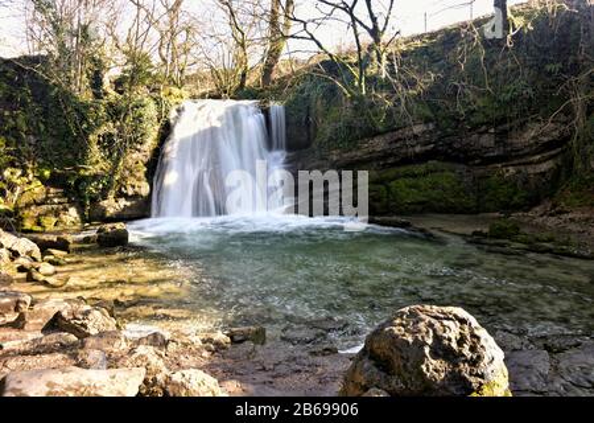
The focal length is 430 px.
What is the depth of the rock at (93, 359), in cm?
335.2
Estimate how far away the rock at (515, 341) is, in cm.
426.6
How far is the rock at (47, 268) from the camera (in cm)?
715.2
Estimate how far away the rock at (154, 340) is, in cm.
404.3
